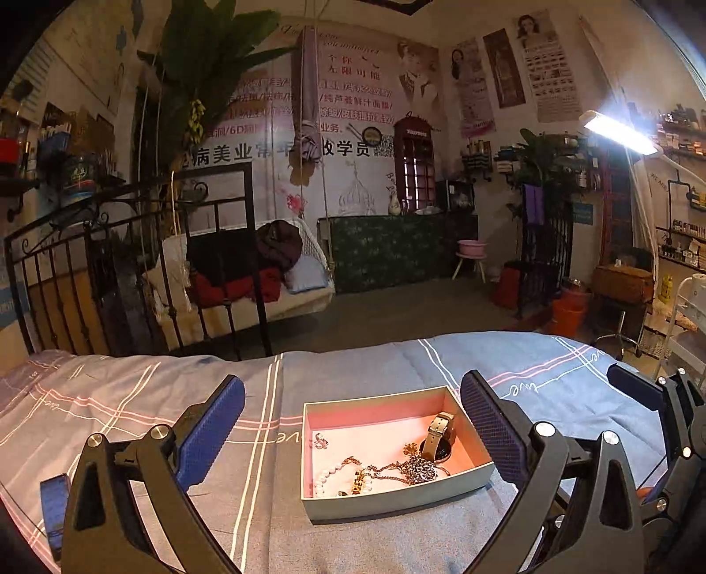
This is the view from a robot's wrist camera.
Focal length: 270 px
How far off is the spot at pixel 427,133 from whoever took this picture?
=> 2.92 meters
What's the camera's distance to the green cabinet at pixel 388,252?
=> 2.67 meters
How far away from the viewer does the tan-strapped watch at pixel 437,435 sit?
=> 0.26 meters
